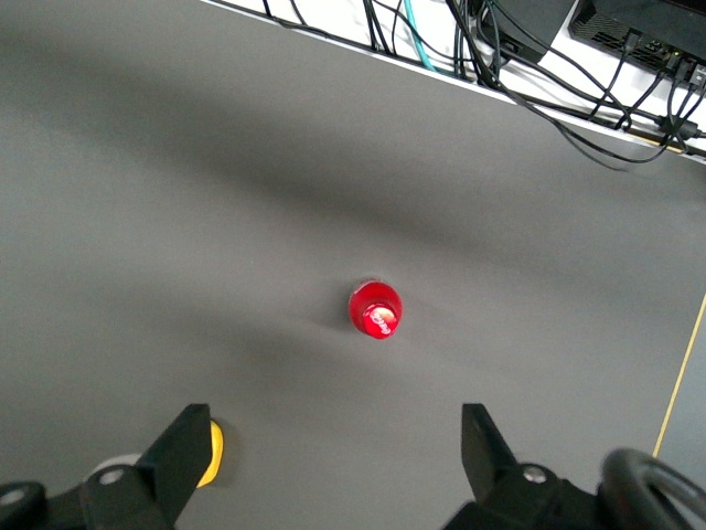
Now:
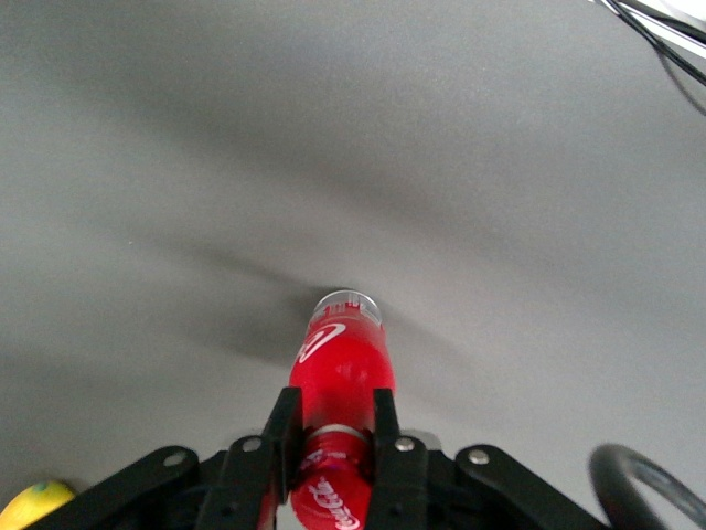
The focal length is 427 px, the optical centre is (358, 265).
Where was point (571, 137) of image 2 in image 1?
[512, 180]
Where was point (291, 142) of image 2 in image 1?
[344, 196]
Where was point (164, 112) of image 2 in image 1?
[272, 184]
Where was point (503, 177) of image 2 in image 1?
[472, 207]
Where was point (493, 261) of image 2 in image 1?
[472, 259]
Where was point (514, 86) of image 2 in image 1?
[473, 154]
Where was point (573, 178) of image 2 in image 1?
[516, 204]
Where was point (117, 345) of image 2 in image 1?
[244, 324]
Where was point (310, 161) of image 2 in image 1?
[356, 206]
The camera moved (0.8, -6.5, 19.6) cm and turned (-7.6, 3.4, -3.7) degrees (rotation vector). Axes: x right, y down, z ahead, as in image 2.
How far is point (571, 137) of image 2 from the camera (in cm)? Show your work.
In image 1: (512, 180)
Lens distortion: small
Without the rotation = (512, 180) rotated by (7.6, -3.4, 3.7) degrees = (496, 131)
Parallax in x = 496 - 571 = -75 px
Pixels from centre = 496 - 358 = 138 px
Depth = (focal length * move right - pixels from centre * move ahead) / parallax = (427 * 0.8 - 138 * 19.6) / (-75) = (341.6 - 2704.8) / (-75) = -2363.2 / (-75) = 31.5 cm
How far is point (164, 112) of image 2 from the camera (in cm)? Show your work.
In image 1: (272, 184)
Lens distortion: small
Without the rotation = (272, 184) rotated by (7.6, -3.4, 3.7) degrees = (249, 115)
Parallax in x = 249 - 164 = 85 px
Pixels from centre = 249 - 358 = -109 px
Depth = (focal length * move right - pixels from centre * move ahead) / parallax = (427 * 0.8 - (-109) * 19.6) / 85 = (341.6 - (-2136.4)) / 85 = 2478 / 85 = 29.2 cm
